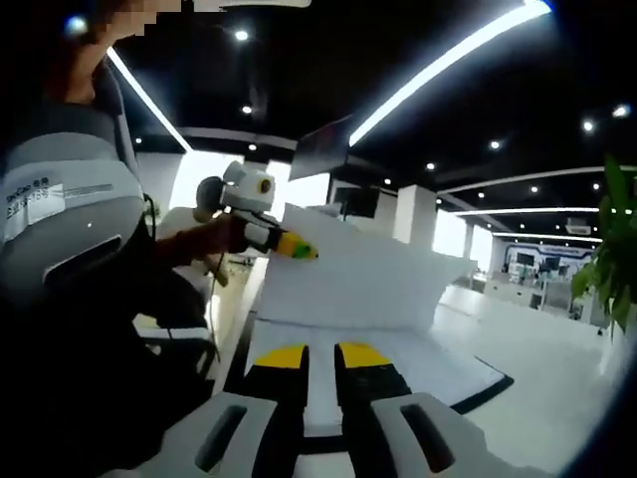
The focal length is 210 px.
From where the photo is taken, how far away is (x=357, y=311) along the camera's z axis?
0.309 m

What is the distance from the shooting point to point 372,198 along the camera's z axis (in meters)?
2.294

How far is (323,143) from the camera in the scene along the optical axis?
123.0cm

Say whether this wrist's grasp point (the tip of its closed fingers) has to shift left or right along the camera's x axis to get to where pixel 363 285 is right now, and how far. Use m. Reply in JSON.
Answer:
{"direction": "right", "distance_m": 0.051}

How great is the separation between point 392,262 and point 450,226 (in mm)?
6108

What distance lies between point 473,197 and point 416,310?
577.4 centimetres

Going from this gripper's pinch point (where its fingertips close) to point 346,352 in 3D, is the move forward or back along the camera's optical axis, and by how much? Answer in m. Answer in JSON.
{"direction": "back", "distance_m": 0.030}

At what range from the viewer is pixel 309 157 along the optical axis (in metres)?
1.322

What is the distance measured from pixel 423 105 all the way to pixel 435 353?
3127mm

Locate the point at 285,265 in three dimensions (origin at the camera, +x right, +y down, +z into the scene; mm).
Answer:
(-49, 27, 283)

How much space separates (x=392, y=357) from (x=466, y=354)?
13.3cm

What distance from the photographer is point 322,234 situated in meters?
0.285

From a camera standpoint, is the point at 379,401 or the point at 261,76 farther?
the point at 261,76

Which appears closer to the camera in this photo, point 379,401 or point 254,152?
point 379,401

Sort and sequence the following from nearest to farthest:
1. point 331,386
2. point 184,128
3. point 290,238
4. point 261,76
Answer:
1. point 331,386
2. point 290,238
3. point 261,76
4. point 184,128

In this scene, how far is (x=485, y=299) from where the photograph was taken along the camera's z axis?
77.2 cm

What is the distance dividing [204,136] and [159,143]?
140.5 cm

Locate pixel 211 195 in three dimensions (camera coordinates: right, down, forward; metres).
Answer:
(-0.604, -0.273, 1.023)

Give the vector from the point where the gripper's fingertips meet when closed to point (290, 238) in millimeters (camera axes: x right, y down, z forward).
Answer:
(-50, -64, 132)

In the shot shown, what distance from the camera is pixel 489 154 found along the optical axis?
100.47 inches

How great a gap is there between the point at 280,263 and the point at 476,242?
6960 mm

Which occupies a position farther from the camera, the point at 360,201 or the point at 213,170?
the point at 213,170

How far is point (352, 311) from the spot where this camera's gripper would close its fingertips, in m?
0.189

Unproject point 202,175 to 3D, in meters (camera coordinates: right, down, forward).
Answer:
(-2.888, -1.692, 4.334)

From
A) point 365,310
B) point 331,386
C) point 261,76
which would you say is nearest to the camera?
point 331,386

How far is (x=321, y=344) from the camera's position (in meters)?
0.246

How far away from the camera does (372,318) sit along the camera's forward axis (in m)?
0.316
